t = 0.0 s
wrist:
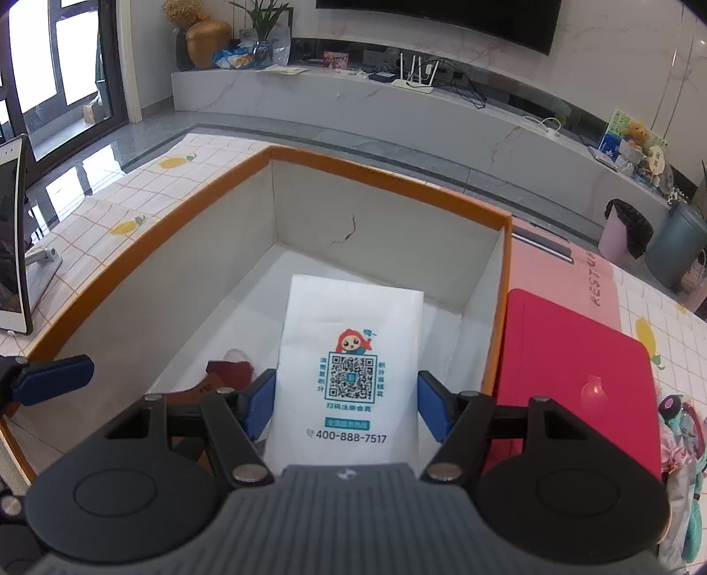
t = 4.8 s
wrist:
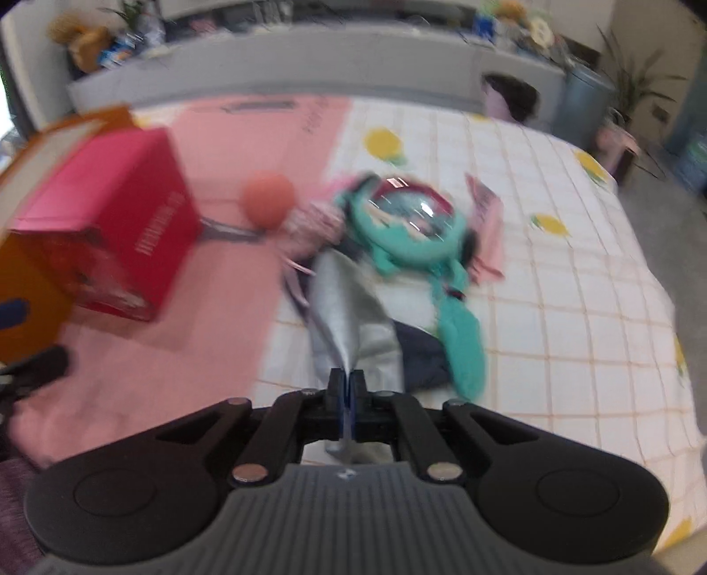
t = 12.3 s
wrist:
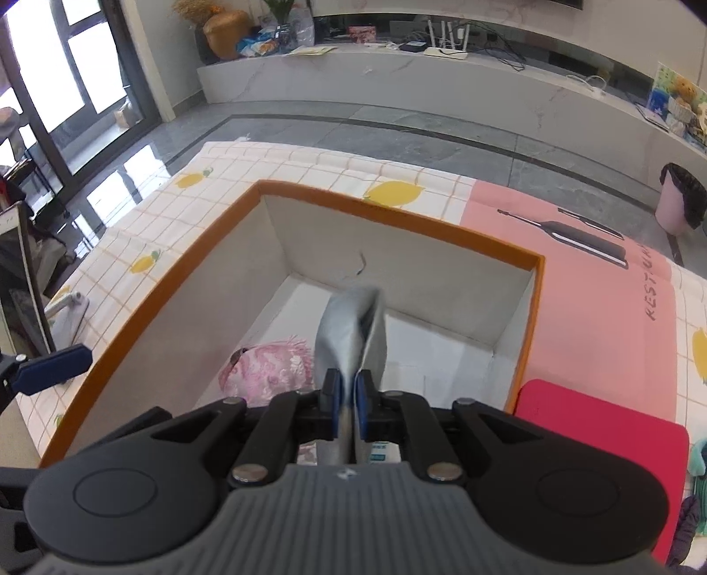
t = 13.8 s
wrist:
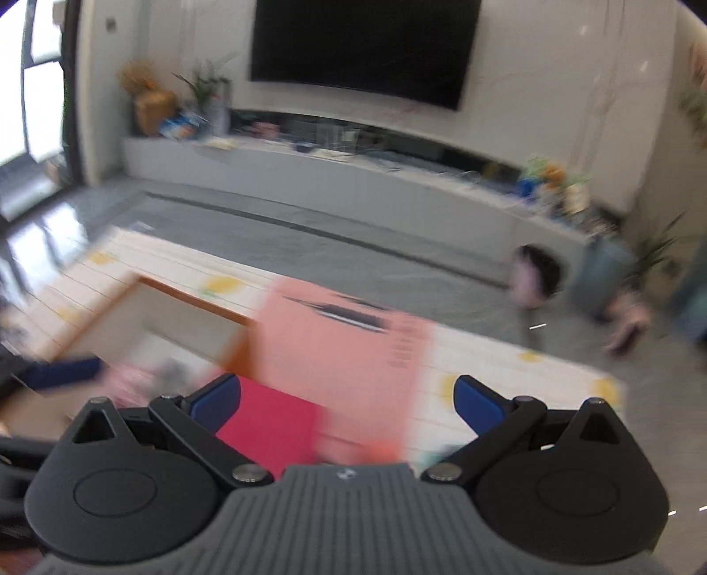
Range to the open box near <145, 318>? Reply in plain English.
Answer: The distance from the camera to the open box near <145, 318> comes out to 17.8 inches.
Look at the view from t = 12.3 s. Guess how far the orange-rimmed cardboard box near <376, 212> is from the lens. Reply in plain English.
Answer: From where the picture was taken, the orange-rimmed cardboard box near <376, 212> is about 8.2 inches away.
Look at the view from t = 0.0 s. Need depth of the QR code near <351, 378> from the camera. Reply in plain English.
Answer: The QR code near <351, 378> sits 5.2 inches from the camera.
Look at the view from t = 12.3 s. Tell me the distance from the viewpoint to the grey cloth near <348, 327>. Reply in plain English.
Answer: The picture puts the grey cloth near <348, 327> at a depth of 5.2 inches.
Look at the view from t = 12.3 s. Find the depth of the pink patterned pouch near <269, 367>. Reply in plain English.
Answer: Judging by eye, the pink patterned pouch near <269, 367> is 9.1 inches from the camera.
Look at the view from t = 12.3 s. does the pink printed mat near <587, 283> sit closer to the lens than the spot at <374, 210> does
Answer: no
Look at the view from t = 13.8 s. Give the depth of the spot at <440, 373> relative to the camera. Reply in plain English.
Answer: Relative to the camera, the spot at <440, 373> sits at a depth of 19.4 inches.
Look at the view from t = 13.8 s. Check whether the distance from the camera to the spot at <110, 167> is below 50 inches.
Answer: no
